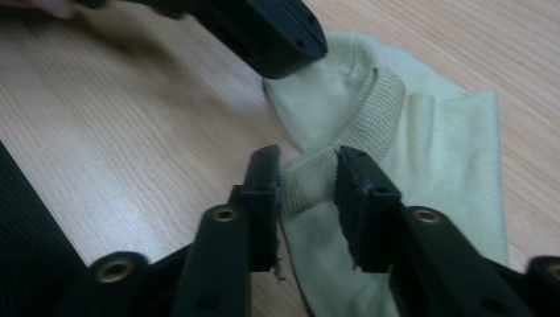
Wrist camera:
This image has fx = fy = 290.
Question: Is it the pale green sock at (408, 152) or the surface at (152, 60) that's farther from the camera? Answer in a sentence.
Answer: My answer is the surface at (152, 60).

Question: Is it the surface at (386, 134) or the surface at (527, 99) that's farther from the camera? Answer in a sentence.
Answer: My answer is the surface at (527, 99).

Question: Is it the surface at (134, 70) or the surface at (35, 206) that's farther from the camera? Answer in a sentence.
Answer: My answer is the surface at (134, 70).

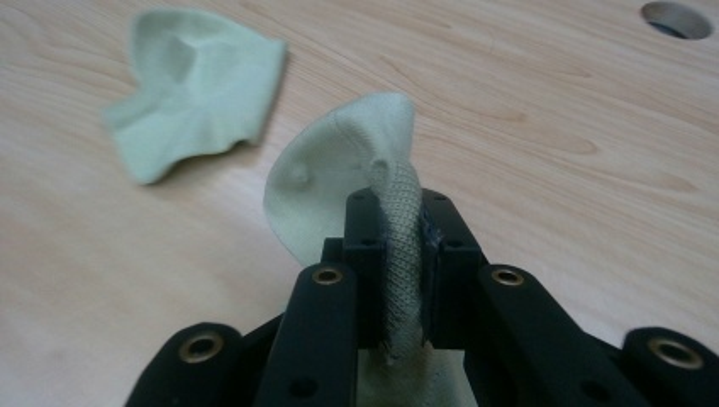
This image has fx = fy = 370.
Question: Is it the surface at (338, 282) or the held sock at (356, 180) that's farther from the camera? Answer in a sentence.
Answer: My answer is the held sock at (356, 180).

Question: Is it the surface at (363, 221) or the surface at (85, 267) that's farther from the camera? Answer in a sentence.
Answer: My answer is the surface at (85, 267).

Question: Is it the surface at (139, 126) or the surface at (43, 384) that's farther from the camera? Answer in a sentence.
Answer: My answer is the surface at (139, 126).

